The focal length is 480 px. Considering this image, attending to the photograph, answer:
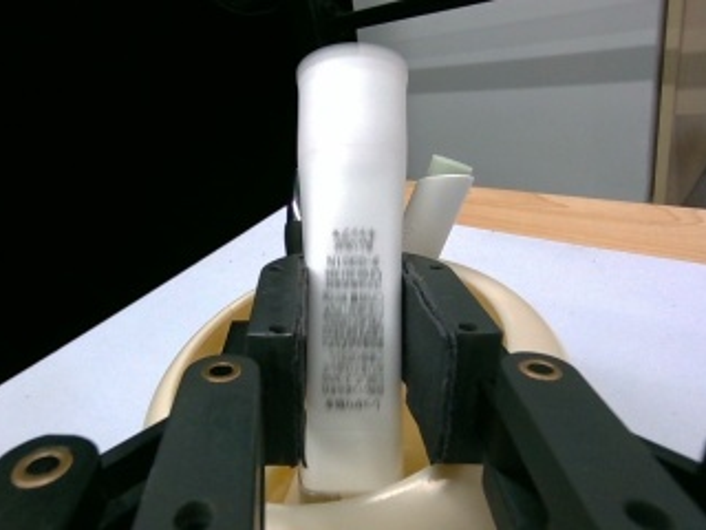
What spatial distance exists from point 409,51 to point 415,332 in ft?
5.04

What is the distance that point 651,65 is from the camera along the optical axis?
1.12m

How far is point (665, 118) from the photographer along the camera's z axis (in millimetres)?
1161

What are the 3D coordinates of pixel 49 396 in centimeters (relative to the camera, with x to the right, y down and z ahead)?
(-19.3, 8.4, 28.8)

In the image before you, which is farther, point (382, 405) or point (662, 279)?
point (662, 279)

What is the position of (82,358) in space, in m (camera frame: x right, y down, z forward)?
(-0.187, 0.065, 0.316)

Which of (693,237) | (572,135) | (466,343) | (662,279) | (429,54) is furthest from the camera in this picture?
(429,54)

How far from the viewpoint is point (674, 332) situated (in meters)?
0.22

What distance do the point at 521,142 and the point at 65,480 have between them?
1480 millimetres

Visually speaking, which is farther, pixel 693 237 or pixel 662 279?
pixel 693 237

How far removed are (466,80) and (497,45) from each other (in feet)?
0.42

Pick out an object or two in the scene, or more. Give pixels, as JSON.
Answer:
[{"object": "cup", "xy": [517, 316]}, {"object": "white printed tube", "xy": [354, 133]}]

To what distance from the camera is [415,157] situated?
1.65 m

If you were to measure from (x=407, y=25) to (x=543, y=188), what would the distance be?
62.4 centimetres

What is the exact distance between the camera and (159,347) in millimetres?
308

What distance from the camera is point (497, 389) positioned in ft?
0.24

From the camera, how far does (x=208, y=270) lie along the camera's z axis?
1.270 ft

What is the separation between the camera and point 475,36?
4.341ft
